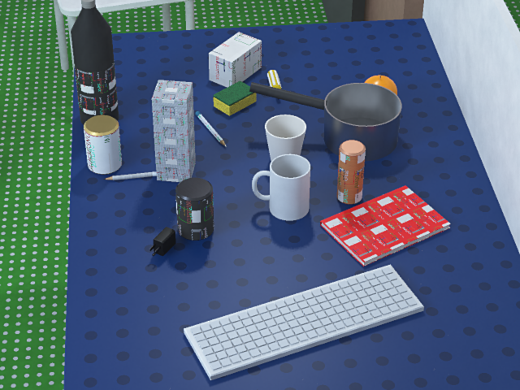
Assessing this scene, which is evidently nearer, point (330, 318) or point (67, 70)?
point (330, 318)

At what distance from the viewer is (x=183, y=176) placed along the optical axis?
2.57 meters

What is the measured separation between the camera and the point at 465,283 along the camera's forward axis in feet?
7.66

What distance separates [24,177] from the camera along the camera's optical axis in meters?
3.83

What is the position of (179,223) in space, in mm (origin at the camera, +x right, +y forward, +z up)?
(-162, 2420, -56)

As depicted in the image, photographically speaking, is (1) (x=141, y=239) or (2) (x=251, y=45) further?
(2) (x=251, y=45)

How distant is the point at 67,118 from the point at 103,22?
1.53 metres

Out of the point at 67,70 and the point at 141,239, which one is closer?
the point at 141,239

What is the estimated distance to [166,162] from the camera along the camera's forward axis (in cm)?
254.9

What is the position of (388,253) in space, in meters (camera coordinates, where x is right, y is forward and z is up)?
(0.256, 2.398, -0.117)

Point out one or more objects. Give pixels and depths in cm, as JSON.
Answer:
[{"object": "box", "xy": [174, 130], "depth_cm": 249.5}, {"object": "cup", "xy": [284, 135], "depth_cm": 264.7}]

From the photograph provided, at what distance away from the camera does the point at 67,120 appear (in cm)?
407.9

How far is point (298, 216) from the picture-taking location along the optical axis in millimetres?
2480

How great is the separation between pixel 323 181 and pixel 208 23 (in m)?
2.12

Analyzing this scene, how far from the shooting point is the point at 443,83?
9.456 ft

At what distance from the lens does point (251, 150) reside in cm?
266.9

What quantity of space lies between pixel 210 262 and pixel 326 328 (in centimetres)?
29.9

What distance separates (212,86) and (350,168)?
54.6 centimetres
